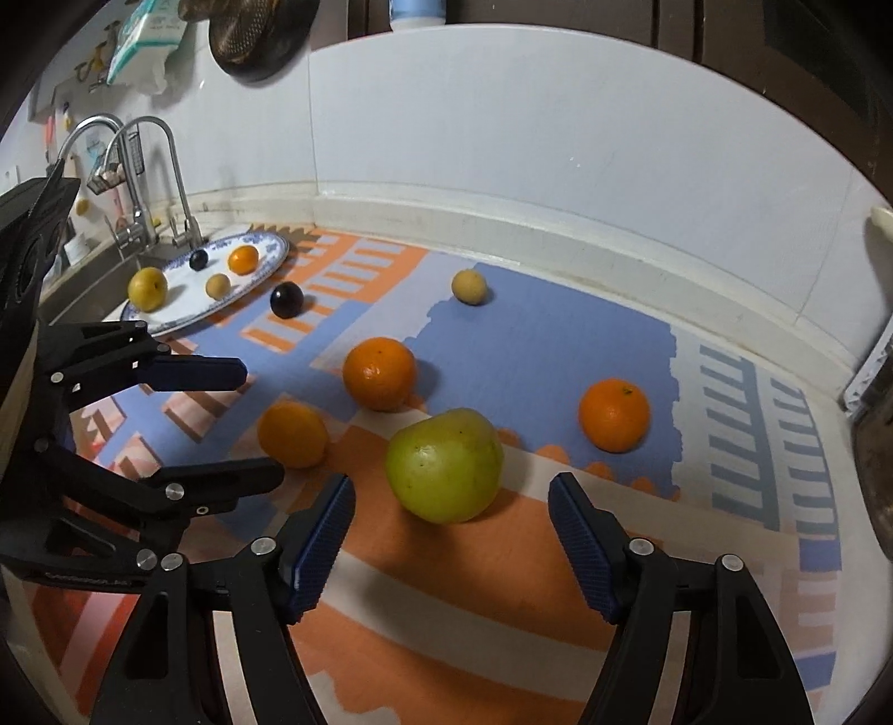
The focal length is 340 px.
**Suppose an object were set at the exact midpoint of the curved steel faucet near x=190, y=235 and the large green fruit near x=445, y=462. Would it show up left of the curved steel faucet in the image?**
no

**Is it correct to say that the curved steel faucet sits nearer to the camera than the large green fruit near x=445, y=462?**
no

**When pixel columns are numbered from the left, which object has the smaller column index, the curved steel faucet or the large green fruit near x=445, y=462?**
the curved steel faucet

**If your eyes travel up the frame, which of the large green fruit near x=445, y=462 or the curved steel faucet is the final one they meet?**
the curved steel faucet

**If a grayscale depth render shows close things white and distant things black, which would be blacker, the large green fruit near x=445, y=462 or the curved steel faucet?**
the curved steel faucet

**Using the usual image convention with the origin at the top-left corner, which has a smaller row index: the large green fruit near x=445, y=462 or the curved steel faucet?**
the curved steel faucet

